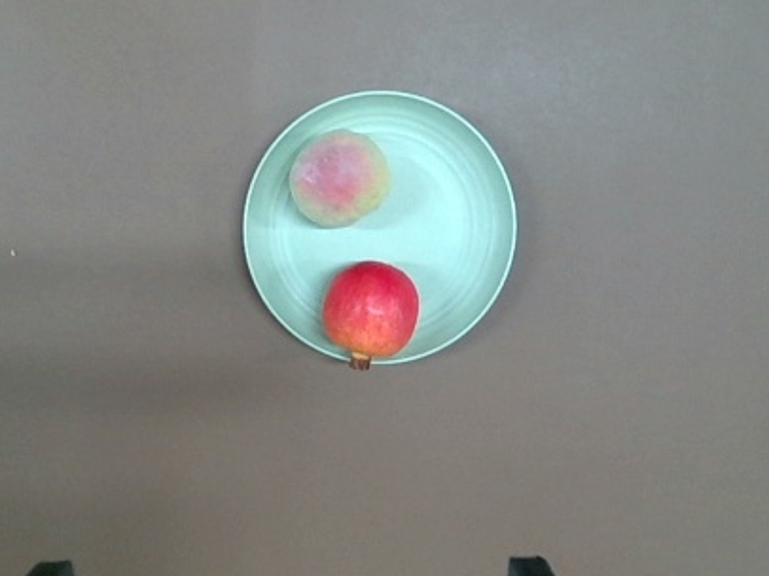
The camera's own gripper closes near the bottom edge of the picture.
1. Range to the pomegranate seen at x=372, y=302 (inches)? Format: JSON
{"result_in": 22}
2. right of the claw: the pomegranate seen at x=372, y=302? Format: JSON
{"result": true}
